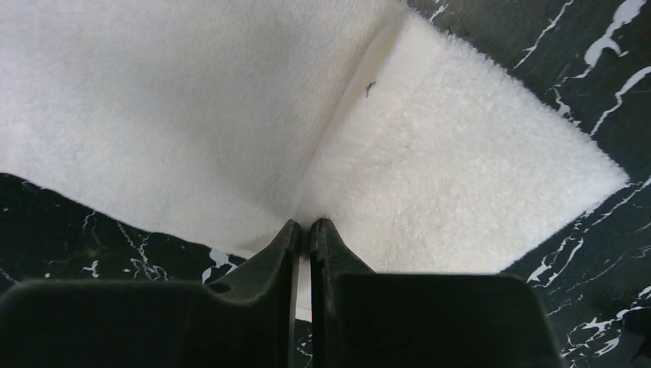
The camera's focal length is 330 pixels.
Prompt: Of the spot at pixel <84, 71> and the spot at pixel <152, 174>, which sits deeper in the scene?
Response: the spot at pixel <152, 174>

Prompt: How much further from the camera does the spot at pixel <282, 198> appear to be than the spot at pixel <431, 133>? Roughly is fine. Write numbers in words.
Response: two centimetres

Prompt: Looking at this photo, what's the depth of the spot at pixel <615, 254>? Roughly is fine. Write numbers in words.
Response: twenty-one centimetres

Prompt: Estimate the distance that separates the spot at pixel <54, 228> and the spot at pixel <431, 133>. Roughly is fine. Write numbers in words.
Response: twenty-one centimetres

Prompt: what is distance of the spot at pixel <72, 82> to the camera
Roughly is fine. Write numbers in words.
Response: fourteen centimetres

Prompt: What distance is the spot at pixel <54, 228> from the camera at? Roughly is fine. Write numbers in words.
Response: eighteen centimetres

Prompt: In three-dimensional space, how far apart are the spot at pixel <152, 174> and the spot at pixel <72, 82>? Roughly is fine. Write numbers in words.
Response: five centimetres

